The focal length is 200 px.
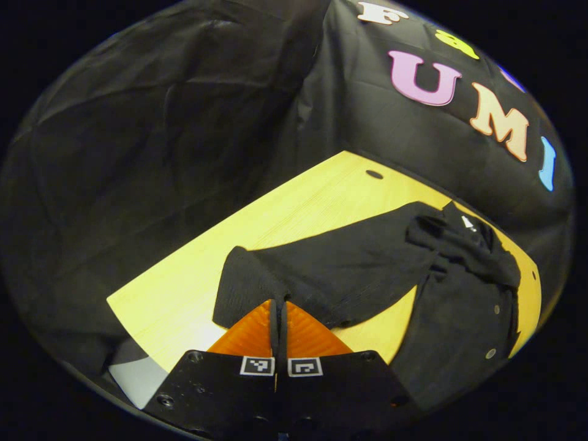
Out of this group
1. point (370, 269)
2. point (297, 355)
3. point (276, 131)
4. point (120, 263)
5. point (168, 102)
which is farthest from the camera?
point (276, 131)

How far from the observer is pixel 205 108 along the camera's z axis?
0.368 metres

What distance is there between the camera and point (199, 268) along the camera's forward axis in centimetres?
19.9

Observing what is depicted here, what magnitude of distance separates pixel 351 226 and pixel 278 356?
0.242 metres

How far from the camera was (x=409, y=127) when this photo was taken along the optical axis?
615 mm

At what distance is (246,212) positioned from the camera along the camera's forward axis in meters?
0.298

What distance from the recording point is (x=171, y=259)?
199 mm

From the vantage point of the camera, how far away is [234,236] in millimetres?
253

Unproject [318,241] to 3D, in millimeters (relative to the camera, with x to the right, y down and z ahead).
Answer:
(33, 31, 255)

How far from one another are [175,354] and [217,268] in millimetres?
122

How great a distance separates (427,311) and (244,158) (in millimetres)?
653

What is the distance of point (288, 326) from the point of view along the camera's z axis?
0.101 m

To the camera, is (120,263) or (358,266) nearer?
(358,266)

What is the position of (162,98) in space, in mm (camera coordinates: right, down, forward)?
(-267, -293, 252)

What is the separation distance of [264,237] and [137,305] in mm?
192

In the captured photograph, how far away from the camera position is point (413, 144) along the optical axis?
0.646 metres

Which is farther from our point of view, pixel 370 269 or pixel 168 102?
pixel 168 102

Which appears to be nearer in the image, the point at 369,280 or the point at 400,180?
the point at 369,280

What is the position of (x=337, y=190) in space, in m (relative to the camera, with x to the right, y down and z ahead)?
(0.092, -0.070, 0.395)

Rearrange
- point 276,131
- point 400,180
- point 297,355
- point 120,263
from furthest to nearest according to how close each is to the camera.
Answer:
point 276,131, point 400,180, point 120,263, point 297,355

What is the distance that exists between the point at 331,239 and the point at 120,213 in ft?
1.405

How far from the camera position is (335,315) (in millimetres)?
166

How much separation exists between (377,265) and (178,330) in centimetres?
24.5
